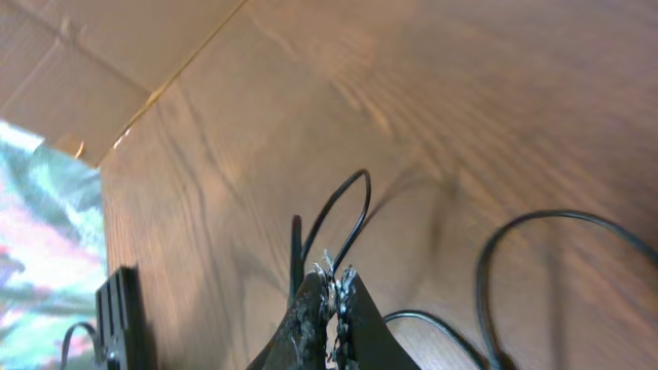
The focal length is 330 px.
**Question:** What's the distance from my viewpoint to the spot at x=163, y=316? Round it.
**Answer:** Depth: 41 cm.

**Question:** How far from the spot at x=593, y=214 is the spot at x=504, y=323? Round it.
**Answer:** It's about 10 cm.

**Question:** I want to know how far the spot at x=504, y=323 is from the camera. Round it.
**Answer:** Estimated at 23 cm.

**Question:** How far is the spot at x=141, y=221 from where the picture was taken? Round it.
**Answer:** I'd estimate 53 cm.

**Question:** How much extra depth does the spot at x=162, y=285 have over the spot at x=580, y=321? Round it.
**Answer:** Approximately 23 cm.

